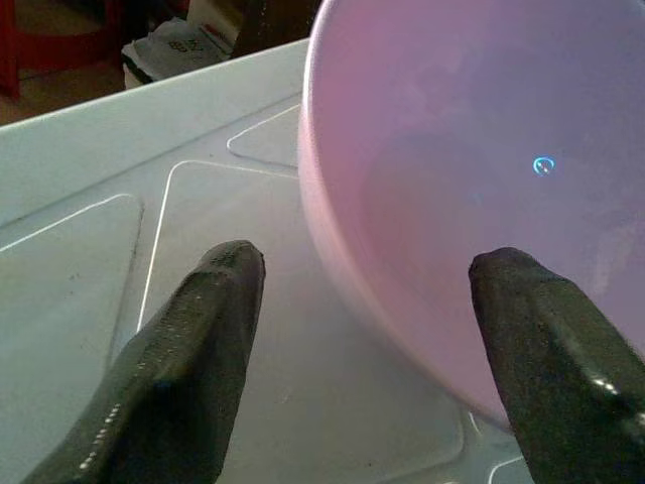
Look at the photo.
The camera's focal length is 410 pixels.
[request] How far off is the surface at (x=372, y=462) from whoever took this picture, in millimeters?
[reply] It's about 113 millimeters away.
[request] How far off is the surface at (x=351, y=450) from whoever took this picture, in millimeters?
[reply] It's about 112 millimeters away.
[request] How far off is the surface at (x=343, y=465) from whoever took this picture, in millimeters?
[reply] It's about 109 millimeters away.
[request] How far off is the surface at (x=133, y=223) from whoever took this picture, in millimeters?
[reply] It's about 117 millimeters away.
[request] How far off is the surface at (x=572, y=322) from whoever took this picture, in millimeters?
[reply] It's about 64 millimeters away.
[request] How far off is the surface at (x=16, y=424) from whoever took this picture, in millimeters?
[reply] It's about 82 millimeters away.
